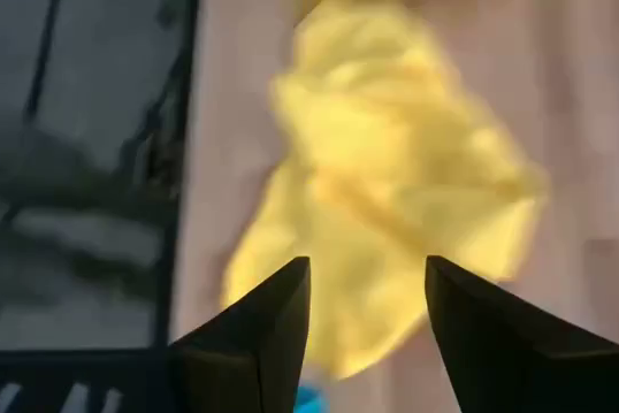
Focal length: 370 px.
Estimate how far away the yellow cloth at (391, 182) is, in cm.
29.6
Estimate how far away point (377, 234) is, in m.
0.286
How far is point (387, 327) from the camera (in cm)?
26.9
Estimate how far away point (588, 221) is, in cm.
25.5
